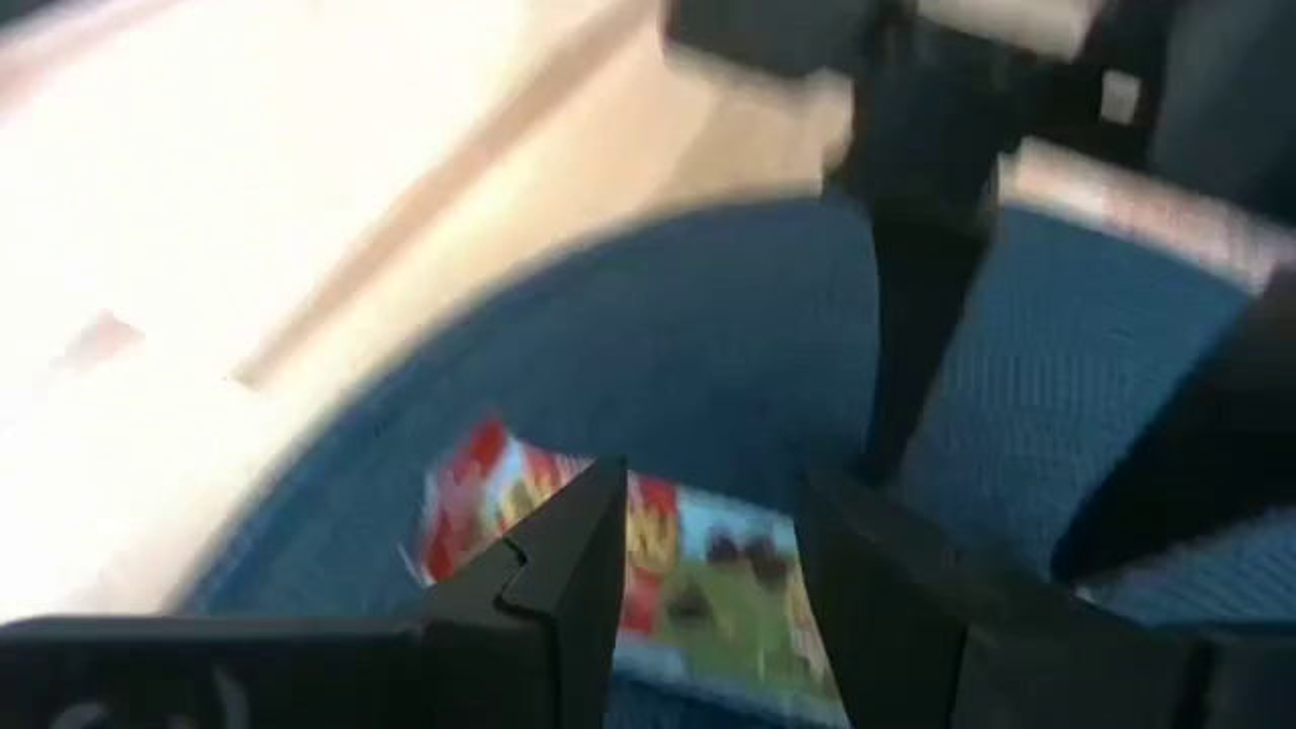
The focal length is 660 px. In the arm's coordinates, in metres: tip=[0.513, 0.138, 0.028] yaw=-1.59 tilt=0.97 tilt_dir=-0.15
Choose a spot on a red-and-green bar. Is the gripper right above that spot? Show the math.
Red-and-green bar: pixel (669, 568)
Going straight down, the gripper lands at: (675, 542)
Error right in the image ~ -0.001 m
Error up in the image ~ -0.006 m
Image right, in the arm's axes = (cos(yaw), sin(yaw)) = (cos(-1.59), sin(-1.59)) = (-0.019, -1.000)
Image up, in the arm's axes = (-sin(yaw), cos(yaw)) = (1.000, -0.019)
Move = error right * image right + error up * image up = -0.001 * (-0.019, -1.000) + (-0.006) * (1.000, -0.019) = (-0.006, 0.001) m
New position = tip + move = (0.513, 0.138) + (-0.006, 0.001) = (0.507, 0.139) m
Distance to move = sqrt((-0.006)**2 + 0.001**2) = 0.006 m
Lined up (within 0.02 m)? 0.006 < 0.02, so yes
